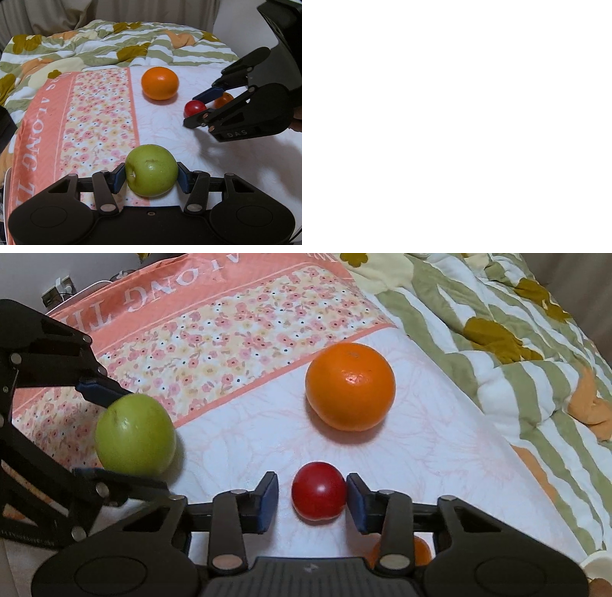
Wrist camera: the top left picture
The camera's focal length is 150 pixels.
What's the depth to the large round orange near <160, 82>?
I'd say 0.204 metres.
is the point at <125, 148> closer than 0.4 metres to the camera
yes
